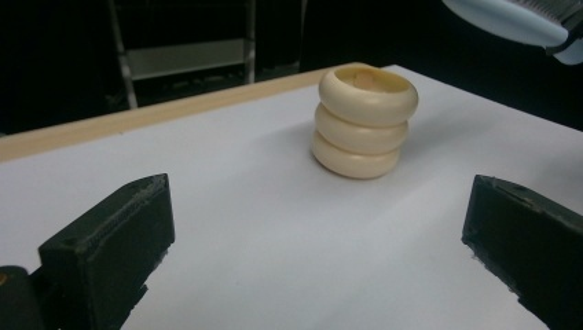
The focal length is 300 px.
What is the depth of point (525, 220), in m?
0.071
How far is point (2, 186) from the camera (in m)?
0.272
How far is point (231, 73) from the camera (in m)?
2.228
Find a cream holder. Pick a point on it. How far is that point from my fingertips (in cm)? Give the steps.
Where the fingertips would meet: pixel (316, 184), depth: about 11.4 cm
Cream holder: pixel (369, 99), depth: about 27.5 cm
Forward = object depth - fingertip depth = 27.5 - 11.4 = 16.1 cm
Right of the fingertips: about 6.2 cm
Down from the fingertips: about -6.8 cm
Total distance = sqrt(forward^2 + right^2 + down^2) = sqrt(16.1^2 + 6.2^2 + (-6.8)^2) = 18.5 cm
